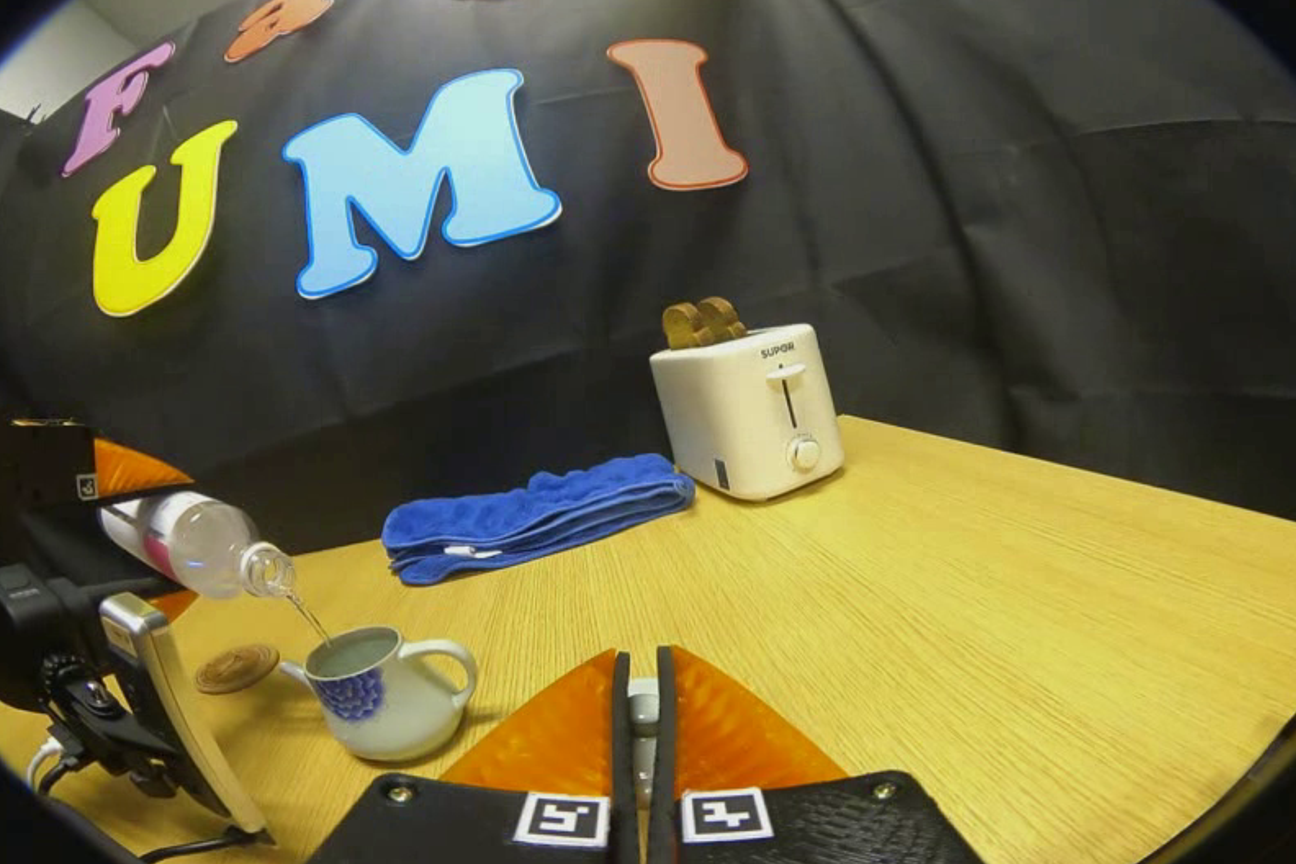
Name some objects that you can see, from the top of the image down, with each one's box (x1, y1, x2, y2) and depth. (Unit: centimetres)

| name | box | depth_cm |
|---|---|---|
| brown letter I | [607, 39, 748, 190] | 67.6 |
| blue letter M | [281, 69, 561, 299] | 60.3 |
| white toaster | [650, 324, 844, 501] | 46.0 |
| blue towel | [381, 453, 694, 586] | 49.8 |
| round wooden lid | [195, 643, 280, 694] | 29.1 |

